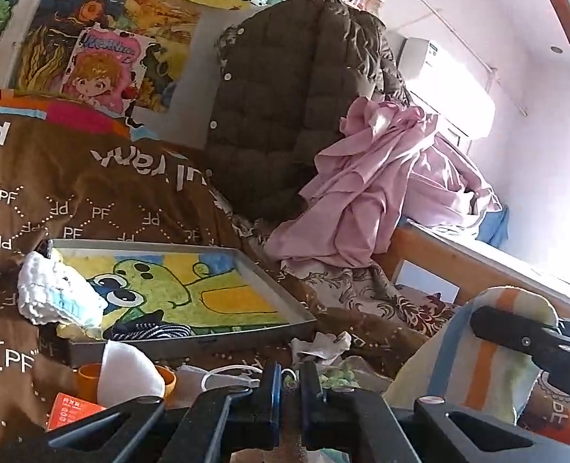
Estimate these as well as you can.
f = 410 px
[request] Of the crumpled pink sheet at column 362, row 192 and the dark olive quilted jacket at column 297, row 88, which lies nearer to the camera?
[reply] When the crumpled pink sheet at column 362, row 192 and the dark olive quilted jacket at column 297, row 88 are compared by distance to the camera, the closer is the crumpled pink sheet.
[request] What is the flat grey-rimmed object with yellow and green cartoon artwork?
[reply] It looks like a shallow tray with a cartoon picture on it.
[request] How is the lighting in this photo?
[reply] Bright on the right, darker on the left
[request] Estimate depth: pixel column 211, row 126.
[reply] In camera coordinates, pixel column 211, row 126 has a depth of 107.6 centimeters.
[request] Where along the depth axis is the orange cup at column 88, row 378, counting from the camera?
[reply] The distance between the lens and the orange cup at column 88, row 378 is 31.8 centimeters.
[request] Tell which is farther away: the shallow grey metal tray at column 286, row 304 or the white soft cloth at column 130, row 372.
[reply] Between the shallow grey metal tray at column 286, row 304 and the white soft cloth at column 130, row 372, the more distant from the lens is the shallow grey metal tray.
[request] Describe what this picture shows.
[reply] A cluttered surface covered in brown patterned fabric holds a cartoon-decorated tray, a heap of pink cloth, a dark quilted item and various small things, with black gripper parts in the foreground.
